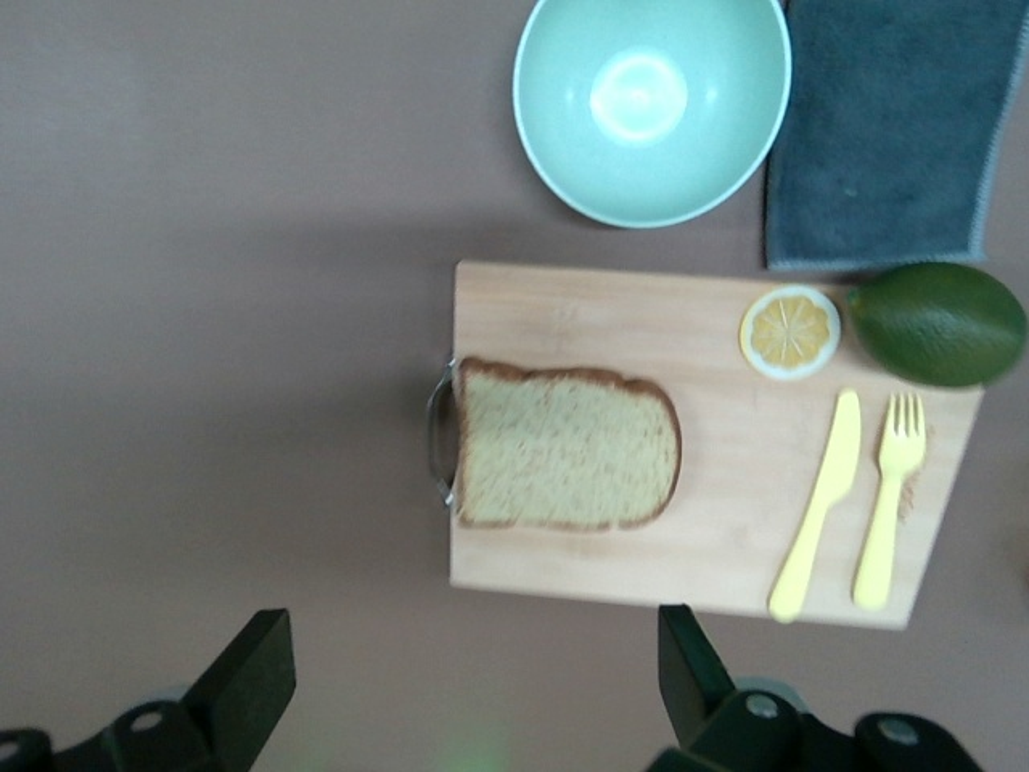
Query: gripper aperture needed for the lemon slice at (x=791, y=328), in centimeters? A rough figure will do. Digits only.
Result: 6
Query: i wonder if the tan bread slice at (x=573, y=449) is wider than 9.6 centimeters
Result: Yes.
Query: The mint green bowl or the tan bread slice at (x=573, y=449): which one is nearer the camera?
Result: mint green bowl
